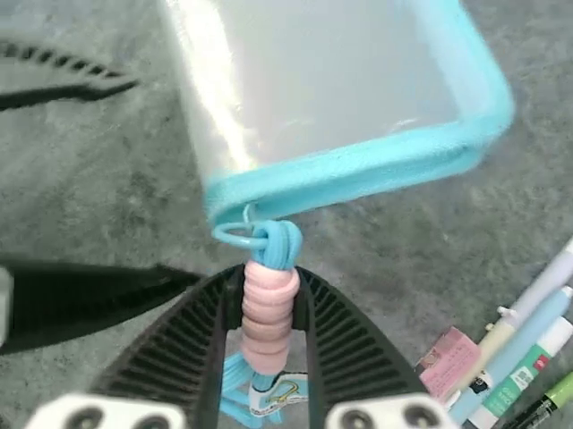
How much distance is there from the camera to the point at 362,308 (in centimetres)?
24.1

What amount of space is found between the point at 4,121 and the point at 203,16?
120mm

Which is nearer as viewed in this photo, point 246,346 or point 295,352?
point 246,346

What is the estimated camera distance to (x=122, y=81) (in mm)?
137

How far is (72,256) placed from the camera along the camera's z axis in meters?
0.223

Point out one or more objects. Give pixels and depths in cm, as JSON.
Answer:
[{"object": "green label", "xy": [518, 376], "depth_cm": 23.3}, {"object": "pale tag", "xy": [270, 395], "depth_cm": 14.9}]

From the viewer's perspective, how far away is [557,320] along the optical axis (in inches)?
9.28

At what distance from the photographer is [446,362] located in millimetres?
232

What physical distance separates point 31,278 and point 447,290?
0.702 ft

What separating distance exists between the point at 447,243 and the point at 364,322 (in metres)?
0.158

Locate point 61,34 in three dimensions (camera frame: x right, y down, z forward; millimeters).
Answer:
(-126, -97, 217)

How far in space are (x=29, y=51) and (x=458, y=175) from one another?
0.216 metres

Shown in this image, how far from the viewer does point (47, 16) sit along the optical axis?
0.216 meters

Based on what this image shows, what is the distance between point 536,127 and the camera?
247 millimetres

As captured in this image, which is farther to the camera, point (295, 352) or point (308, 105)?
point (295, 352)

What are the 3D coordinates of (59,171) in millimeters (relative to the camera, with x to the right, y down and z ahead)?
(-128, -24, 220)

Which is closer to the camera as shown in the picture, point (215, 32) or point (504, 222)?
point (215, 32)

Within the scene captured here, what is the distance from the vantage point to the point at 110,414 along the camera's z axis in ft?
0.233
